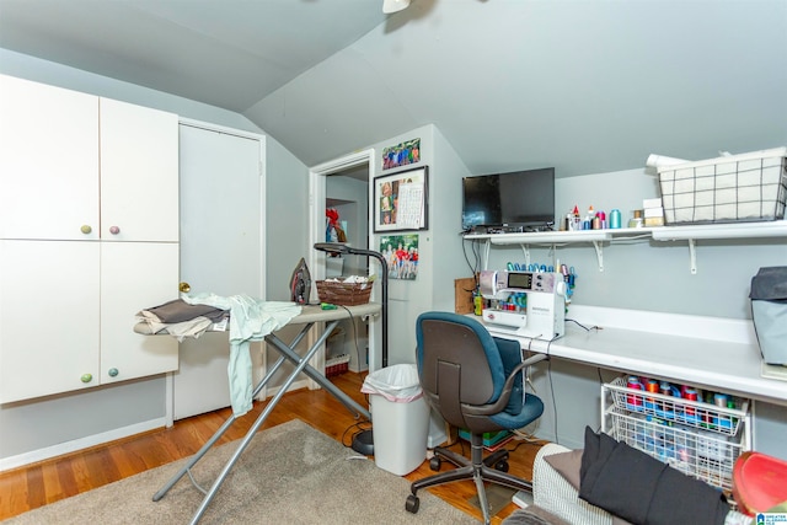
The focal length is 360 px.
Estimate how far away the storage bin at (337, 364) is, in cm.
369.3
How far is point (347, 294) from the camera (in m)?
2.207
